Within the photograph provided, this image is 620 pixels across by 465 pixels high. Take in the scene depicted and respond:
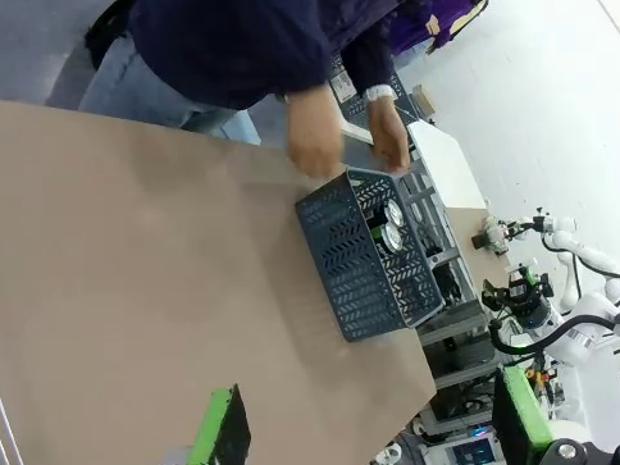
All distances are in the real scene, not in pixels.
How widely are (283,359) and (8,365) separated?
397mm

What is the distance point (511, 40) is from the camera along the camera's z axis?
377.8cm

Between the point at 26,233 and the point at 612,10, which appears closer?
the point at 26,233

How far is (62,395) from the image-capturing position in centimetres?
38.4

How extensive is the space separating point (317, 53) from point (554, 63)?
388.3 cm

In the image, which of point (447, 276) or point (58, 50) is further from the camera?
point (447, 276)

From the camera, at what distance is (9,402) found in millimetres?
338

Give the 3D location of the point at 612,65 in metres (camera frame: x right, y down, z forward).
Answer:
(2.541, -1.452, 3.190)

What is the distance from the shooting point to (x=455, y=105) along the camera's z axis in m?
4.094

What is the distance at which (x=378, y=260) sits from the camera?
75.5 cm

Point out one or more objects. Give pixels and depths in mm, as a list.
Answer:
- basket (351, 264): 787 mm

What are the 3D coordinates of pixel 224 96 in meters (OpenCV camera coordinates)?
(-0.145, -0.227, 0.751)

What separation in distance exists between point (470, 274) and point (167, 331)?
194.7 cm

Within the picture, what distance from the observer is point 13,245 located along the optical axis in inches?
15.82

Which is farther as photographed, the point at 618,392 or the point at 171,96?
the point at 618,392

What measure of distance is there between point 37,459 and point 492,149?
409.9cm

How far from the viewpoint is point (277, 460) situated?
1.858 feet

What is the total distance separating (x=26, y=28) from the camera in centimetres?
139.2
